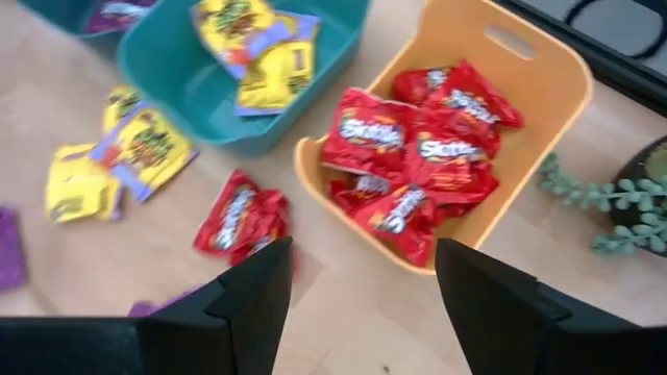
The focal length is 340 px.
Which side should I shove the small yellow packet @ (84, 191) from, left or right, so it slides out of the frame across the closer side edge?
=> right
Where should a robot be, right or left of the small yellow packet @ (84, 191), to pull it away from the side edge of the picture it's nearest?
=> right
With pixel x increasing to the right, is the orange bin @ (534, 68)'s x-coordinate minus the image centre's x positive or negative?
=> positive
If objects in the photo were listed from top to bottom, which of the purple packet @ (13, 265) or the small yellow packet @ (84, 191) would come earlier?
=> the small yellow packet
